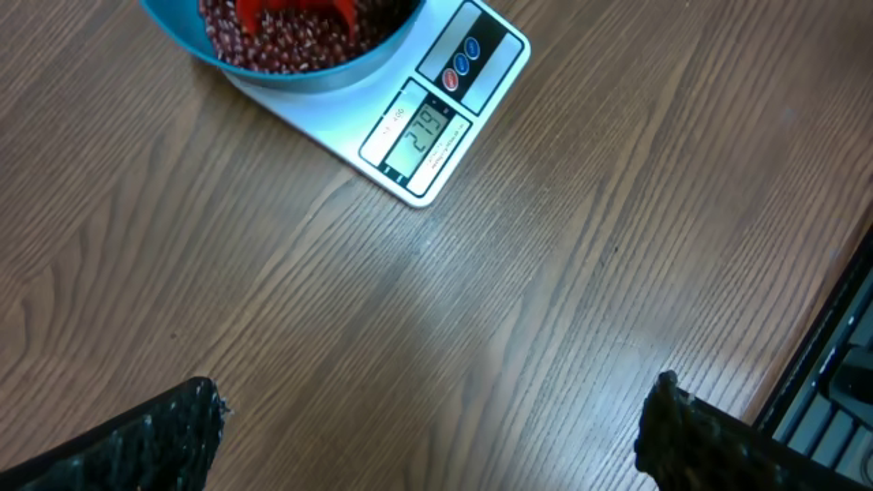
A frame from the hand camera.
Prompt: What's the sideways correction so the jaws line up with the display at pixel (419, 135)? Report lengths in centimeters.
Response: 1.3 centimeters left

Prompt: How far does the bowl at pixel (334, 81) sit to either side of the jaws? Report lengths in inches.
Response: 2.3 inches left

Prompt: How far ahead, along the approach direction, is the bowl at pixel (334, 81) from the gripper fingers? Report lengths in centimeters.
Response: 19.8 centimeters

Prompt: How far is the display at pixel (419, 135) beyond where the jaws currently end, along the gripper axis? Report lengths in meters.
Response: 0.244 meters

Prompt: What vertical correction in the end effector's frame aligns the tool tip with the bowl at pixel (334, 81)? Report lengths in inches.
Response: 1.8 inches up

